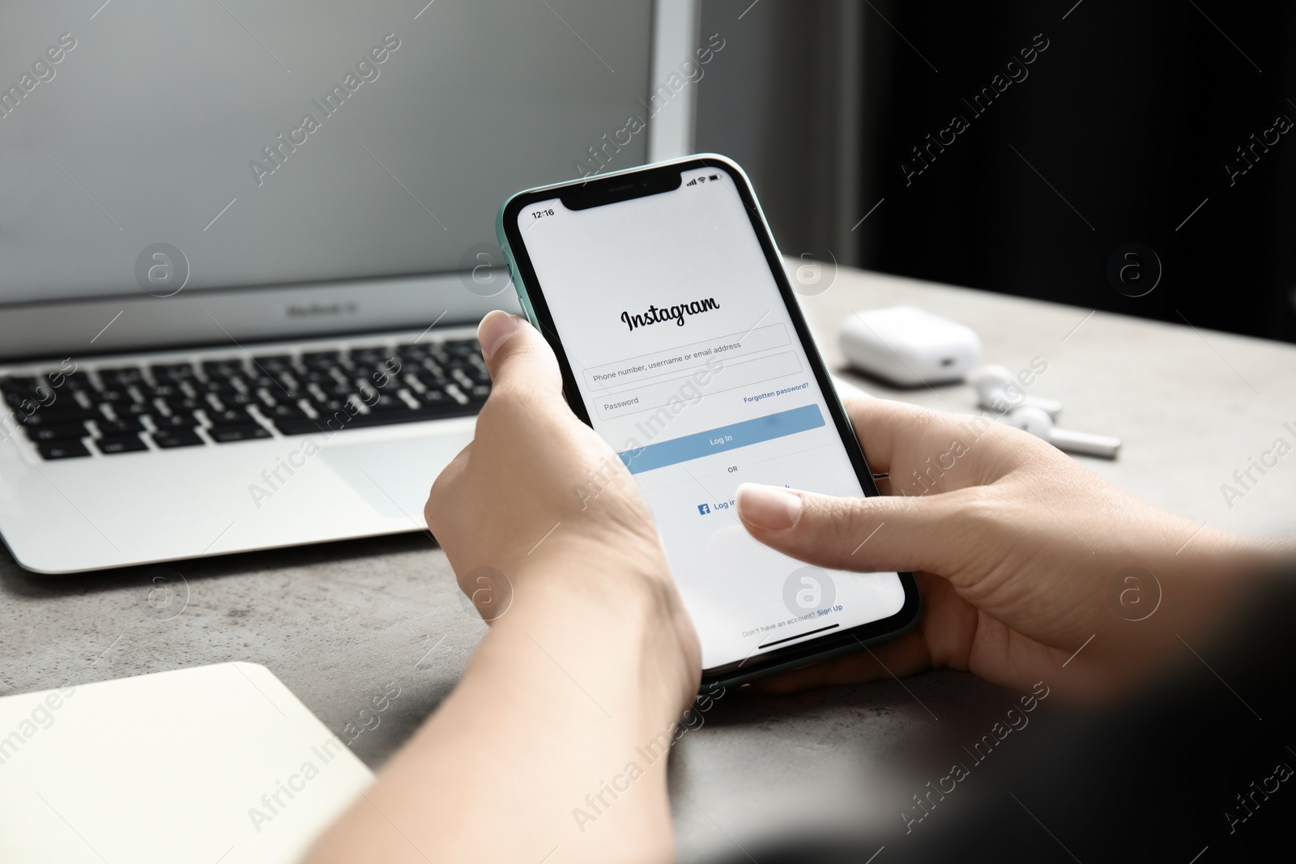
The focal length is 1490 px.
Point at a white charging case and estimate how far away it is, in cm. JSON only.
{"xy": [909, 346], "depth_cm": 56.6}
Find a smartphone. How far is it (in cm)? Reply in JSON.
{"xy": [703, 395], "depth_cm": 39.5}
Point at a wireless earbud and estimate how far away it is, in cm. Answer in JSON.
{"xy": [1062, 436], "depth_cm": 51.0}
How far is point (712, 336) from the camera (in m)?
0.402
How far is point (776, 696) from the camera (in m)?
0.369
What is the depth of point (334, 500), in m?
0.436
